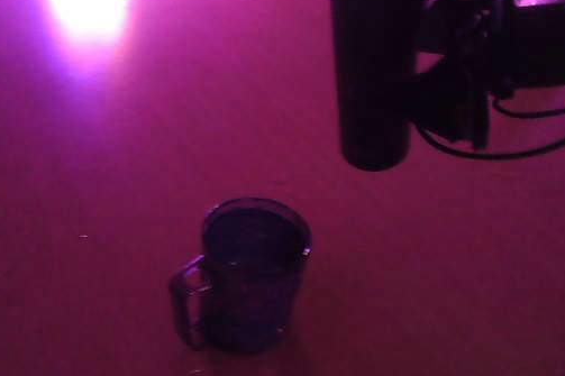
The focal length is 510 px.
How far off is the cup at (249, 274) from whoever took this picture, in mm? 337 millimetres.
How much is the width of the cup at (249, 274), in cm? 7.6 centimetres.
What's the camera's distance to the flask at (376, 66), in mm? 372 millimetres.
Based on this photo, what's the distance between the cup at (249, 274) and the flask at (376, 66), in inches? 7.0 inches.
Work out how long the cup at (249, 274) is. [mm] 123 millimetres.
